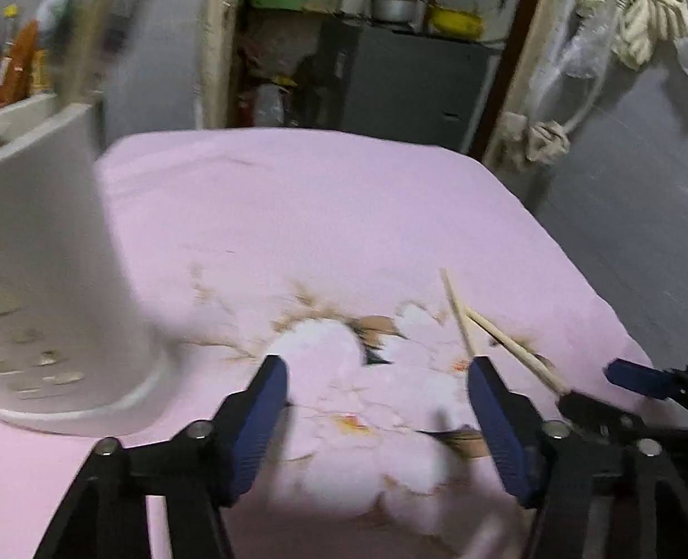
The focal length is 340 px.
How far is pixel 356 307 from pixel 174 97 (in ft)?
1.973

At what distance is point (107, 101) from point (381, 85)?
77.7 cm

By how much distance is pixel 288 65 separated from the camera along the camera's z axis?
1.544 metres

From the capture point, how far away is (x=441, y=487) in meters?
0.123

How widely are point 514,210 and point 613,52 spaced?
542 mm

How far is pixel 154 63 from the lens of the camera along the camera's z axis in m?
0.475

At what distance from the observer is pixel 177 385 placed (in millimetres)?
144

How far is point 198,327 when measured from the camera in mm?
170

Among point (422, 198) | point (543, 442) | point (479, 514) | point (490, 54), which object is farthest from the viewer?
point (490, 54)

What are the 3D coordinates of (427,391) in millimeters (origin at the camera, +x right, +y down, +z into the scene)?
(41, 56, 162)

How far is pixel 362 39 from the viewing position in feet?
2.668

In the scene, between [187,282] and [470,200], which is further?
[470,200]

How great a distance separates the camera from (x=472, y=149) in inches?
35.01

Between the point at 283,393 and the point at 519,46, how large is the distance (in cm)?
91.8

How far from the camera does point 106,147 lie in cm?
55.5

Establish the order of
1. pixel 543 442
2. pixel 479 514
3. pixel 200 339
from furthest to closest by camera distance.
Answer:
pixel 200 339 → pixel 479 514 → pixel 543 442

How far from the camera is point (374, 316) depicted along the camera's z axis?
0.193 meters

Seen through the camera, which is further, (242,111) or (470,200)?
(242,111)

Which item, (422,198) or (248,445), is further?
(422,198)

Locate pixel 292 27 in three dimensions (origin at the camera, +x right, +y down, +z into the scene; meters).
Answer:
(-0.303, -1.298, 1.418)

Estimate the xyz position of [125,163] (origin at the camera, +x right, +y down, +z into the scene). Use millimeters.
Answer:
(-210, -107, 265)

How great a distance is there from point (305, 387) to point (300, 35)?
1.872 m

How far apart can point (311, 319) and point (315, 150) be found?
0.210m
